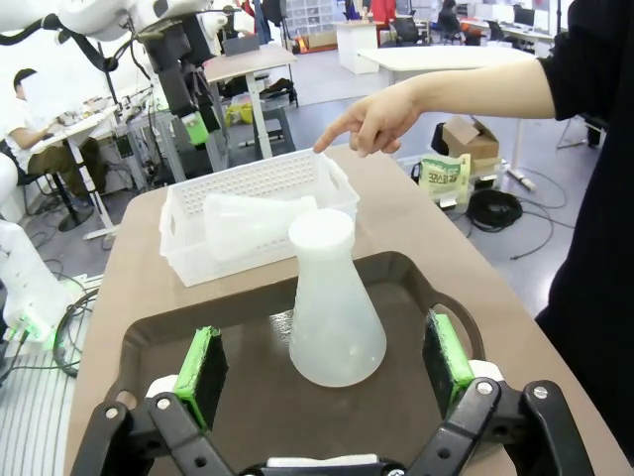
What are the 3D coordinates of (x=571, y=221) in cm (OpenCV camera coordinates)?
(156.8, -16.1, 183.3)

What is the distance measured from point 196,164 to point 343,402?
2400mm

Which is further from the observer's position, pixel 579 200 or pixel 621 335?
pixel 579 200

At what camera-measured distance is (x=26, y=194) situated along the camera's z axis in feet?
9.975

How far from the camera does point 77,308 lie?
0.676m

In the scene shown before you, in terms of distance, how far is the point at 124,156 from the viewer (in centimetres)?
210.7

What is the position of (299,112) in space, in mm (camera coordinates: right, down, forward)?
(-205, -1530, 3881)

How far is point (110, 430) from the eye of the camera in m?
0.076

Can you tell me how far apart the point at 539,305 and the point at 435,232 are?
49.40 inches

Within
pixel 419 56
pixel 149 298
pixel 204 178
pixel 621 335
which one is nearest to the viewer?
pixel 621 335

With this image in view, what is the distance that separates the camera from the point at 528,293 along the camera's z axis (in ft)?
4.894

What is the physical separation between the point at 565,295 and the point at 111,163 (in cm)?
314.3

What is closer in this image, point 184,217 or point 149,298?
point 149,298

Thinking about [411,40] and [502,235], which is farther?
[411,40]

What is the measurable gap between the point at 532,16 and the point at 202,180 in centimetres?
635.8

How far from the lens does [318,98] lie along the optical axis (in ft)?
13.971

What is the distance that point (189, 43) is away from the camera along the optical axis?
383mm

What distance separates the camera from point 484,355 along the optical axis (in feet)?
1.078

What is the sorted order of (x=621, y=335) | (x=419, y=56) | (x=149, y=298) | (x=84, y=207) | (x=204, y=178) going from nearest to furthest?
(x=621, y=335), (x=149, y=298), (x=204, y=178), (x=419, y=56), (x=84, y=207)

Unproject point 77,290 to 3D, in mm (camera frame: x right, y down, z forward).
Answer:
(-579, 102, 729)

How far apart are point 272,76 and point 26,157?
3454 mm

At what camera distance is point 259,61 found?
2.098 meters

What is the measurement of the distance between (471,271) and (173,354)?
1.322 ft
